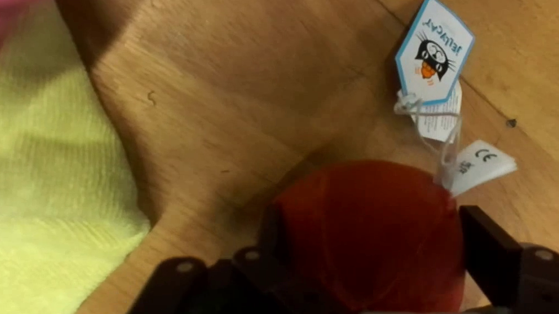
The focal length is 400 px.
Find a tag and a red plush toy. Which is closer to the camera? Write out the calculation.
Tag: pixel (430, 58), depth ≈ 18.7 cm
Red plush toy: pixel (372, 217), depth ≈ 14.3 cm
Compare the depths: 14.3 < 18.7
Closer to the camera: red plush toy
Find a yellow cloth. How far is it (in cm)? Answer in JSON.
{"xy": [45, 223], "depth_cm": 15.0}
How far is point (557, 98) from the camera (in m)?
0.210
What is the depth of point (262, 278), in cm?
10.8
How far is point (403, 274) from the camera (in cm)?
13.7
